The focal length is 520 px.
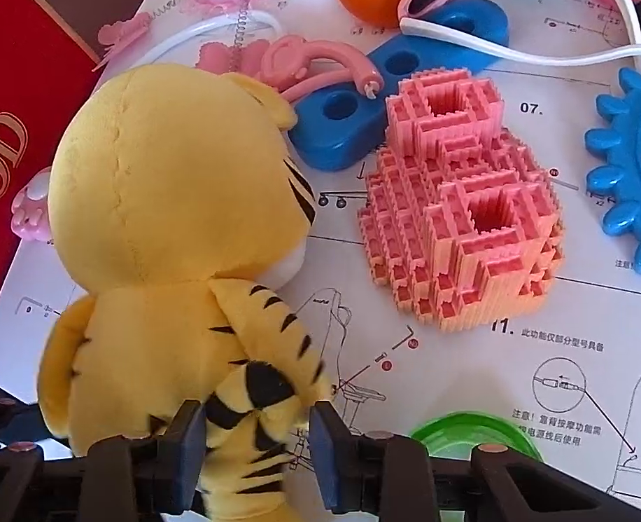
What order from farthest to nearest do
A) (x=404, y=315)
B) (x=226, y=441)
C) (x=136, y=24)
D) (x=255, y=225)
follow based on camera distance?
(x=136, y=24), (x=404, y=315), (x=255, y=225), (x=226, y=441)

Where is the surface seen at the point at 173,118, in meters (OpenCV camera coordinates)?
(-0.049, -0.049, 0.169)

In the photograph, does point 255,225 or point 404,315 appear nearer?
point 255,225

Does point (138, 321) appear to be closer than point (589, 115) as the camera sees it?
Yes

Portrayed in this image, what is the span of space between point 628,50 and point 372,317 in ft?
0.56

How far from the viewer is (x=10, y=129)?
29.3cm

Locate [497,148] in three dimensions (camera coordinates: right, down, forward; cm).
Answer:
(7.0, -4.4, 19.5)

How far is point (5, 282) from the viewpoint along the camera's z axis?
0.989 feet

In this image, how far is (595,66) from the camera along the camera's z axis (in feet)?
0.77

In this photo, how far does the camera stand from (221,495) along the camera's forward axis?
161mm

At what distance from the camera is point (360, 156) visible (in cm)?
24.6

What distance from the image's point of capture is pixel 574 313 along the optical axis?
19.1 centimetres

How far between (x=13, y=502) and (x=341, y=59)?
0.23m

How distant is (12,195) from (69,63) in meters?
0.11

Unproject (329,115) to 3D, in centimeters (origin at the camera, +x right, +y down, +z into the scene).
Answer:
(0.6, -7.1, 24.9)

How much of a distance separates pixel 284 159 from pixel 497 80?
0.13m

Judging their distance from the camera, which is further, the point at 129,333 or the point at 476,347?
the point at 476,347

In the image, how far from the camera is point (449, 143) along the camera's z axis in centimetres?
18.0

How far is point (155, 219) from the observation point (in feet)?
0.55

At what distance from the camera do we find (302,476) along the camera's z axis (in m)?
0.20

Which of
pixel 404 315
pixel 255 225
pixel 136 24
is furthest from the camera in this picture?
pixel 136 24

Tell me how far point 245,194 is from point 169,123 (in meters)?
0.04

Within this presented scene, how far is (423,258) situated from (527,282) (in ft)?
0.13
